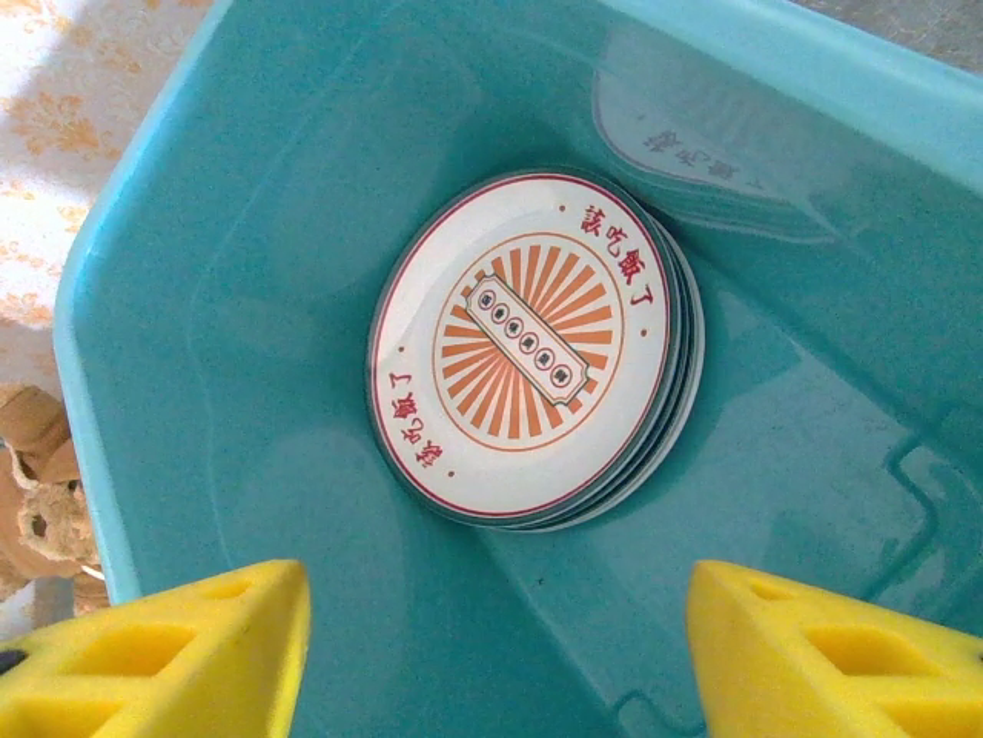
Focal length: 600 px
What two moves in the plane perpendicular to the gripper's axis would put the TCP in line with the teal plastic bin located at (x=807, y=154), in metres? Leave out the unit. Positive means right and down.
[+0.064, -0.057]
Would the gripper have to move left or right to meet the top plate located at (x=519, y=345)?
right
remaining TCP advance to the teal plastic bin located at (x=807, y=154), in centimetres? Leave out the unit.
6.2
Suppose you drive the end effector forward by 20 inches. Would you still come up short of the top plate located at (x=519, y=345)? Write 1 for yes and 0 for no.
0
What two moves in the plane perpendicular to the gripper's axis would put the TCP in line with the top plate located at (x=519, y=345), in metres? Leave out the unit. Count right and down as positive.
[+0.011, +0.052]
